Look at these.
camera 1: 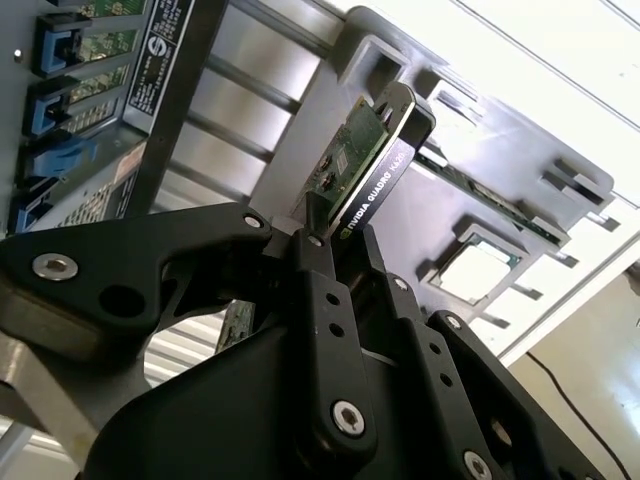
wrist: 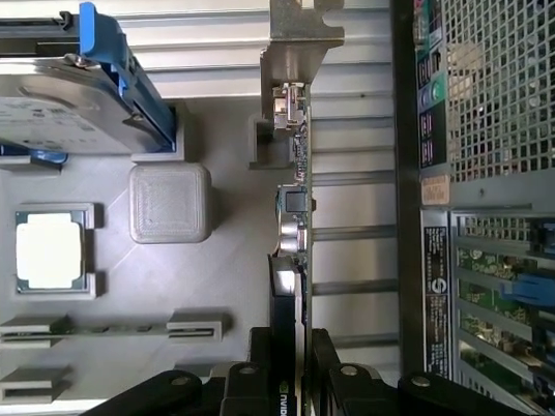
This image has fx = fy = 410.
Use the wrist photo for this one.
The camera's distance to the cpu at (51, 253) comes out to 26 centimetres.
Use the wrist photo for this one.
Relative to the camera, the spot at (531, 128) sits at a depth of 17 centimetres.
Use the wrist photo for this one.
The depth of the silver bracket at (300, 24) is 14 centimetres.
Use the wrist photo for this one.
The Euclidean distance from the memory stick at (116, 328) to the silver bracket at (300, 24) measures 23 centimetres.
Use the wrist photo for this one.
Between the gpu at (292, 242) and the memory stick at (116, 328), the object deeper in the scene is the memory stick.
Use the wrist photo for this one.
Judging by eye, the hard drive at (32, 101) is 16 centimetres from the camera.
